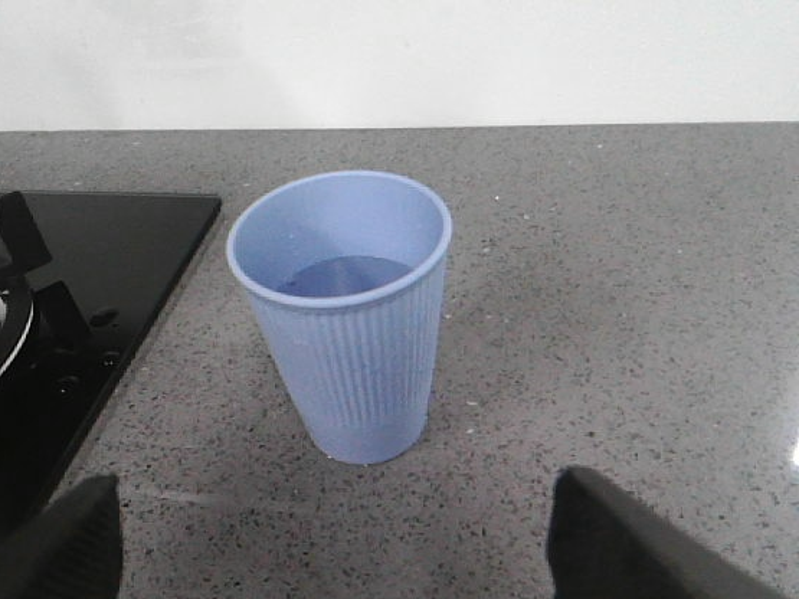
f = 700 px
- the light blue ribbed cup at (346, 308) z-depth: 22.7 cm
- width of the light blue ribbed cup at (346, 308): 7.1 cm
- range to the grey speckled counter at (598, 288): 37.7 cm
- the light blue ribbed cup at (346, 308) overall length: 11.6 cm
